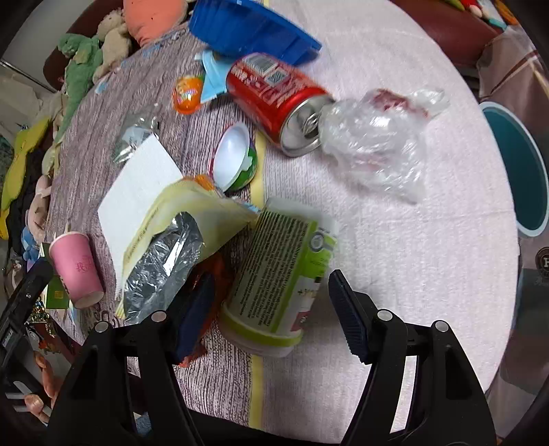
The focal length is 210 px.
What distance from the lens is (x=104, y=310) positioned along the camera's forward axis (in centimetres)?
20.0

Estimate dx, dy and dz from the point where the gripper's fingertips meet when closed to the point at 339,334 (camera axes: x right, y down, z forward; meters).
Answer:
(0.048, 0.046, 0.002)

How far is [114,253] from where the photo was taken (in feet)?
0.650

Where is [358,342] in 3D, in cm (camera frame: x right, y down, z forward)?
(3.4, 4.7, 6.7)

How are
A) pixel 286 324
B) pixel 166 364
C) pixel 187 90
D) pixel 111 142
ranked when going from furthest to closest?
pixel 111 142, pixel 187 90, pixel 286 324, pixel 166 364

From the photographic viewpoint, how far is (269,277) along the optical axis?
97mm

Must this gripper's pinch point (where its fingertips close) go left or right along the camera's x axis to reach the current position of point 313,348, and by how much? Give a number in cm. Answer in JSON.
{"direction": "right", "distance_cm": 3.0}

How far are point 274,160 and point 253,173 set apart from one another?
24 millimetres

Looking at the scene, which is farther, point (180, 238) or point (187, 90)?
point (187, 90)

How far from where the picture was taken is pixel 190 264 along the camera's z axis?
0.092 m

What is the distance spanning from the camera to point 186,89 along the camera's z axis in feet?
0.656

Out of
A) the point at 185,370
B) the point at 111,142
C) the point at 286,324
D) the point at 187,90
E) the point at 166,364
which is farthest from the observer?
the point at 111,142

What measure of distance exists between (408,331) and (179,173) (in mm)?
221

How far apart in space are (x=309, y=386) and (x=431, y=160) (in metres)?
0.210

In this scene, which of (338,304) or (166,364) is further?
(338,304)

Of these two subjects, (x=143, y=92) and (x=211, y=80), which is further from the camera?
(x=143, y=92)

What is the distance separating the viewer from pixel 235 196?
172 mm

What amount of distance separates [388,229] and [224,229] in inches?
4.44

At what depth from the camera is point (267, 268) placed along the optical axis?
0.099m

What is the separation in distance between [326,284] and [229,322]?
7.4cm

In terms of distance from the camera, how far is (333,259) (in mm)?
143

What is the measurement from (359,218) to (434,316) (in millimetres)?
102

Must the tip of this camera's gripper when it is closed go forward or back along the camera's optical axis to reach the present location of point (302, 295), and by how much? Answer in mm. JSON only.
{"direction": "back", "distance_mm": 33}

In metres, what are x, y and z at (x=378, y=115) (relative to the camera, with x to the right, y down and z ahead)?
(0.069, -0.069, 0.111)

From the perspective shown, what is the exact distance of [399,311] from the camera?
12.3 centimetres

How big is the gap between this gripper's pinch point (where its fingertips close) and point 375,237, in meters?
0.078

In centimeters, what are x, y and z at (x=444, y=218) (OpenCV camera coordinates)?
(13.5, -0.2, 12.4)
